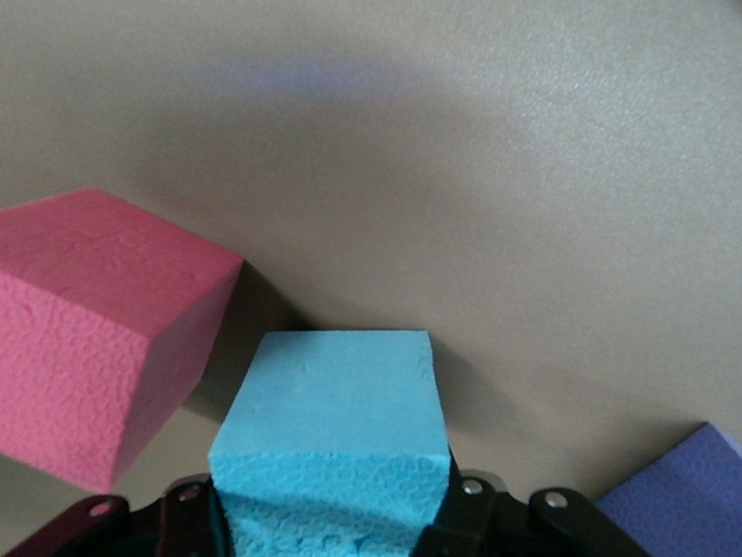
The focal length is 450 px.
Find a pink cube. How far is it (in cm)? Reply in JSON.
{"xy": [114, 296], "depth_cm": 10.9}
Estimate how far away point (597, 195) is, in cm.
13.3
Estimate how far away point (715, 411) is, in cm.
15.3
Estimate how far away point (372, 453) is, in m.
0.10
